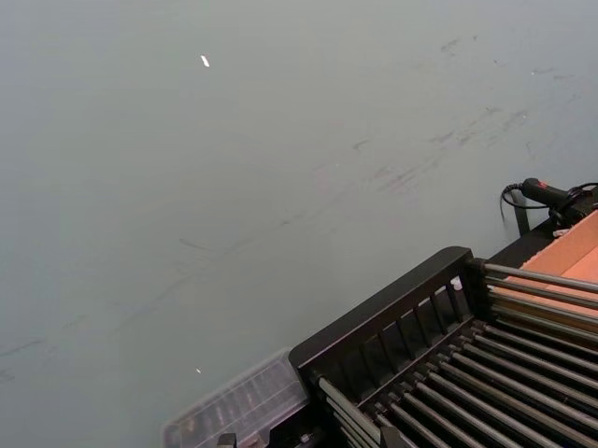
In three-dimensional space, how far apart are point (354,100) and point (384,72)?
0.050 m.
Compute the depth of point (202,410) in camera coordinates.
0.458 m.
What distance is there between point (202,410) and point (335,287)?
0.229 m.
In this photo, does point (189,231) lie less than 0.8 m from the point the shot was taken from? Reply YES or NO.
YES.
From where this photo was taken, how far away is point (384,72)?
0.439 m.
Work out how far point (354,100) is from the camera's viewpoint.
0.437 m.
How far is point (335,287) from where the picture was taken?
0.512 m.
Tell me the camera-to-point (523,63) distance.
0.528 m.
